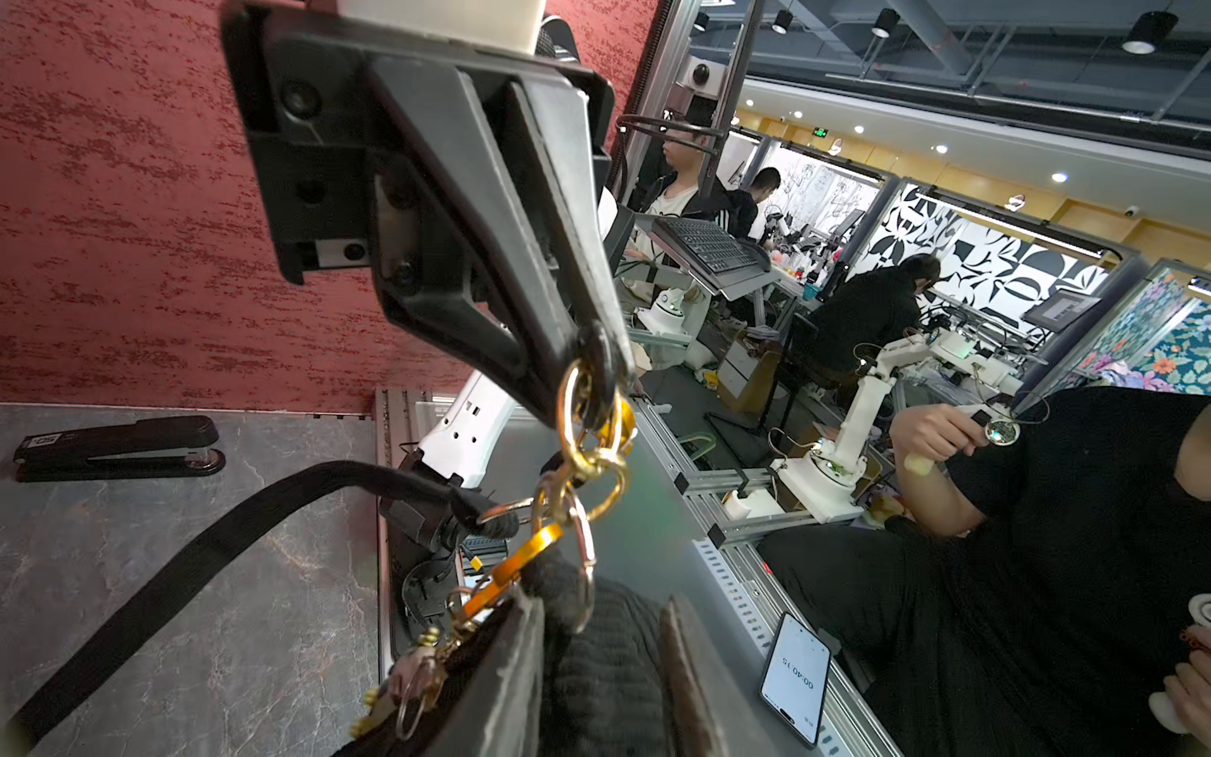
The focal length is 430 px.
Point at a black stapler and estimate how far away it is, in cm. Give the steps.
Position in the image: (157, 448)
Edges: (118, 426), (119, 478)
Size in the image = sqrt((119 - 118)^2 + (478 - 426)^2) = 52 px
Physical size ≈ 5.3 cm
Distance from the camera = focal length * physical size / size in the image = 430 * 5.3 / 52 = 43.8 cm
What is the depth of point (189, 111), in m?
0.443
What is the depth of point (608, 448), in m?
0.091
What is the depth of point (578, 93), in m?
0.115
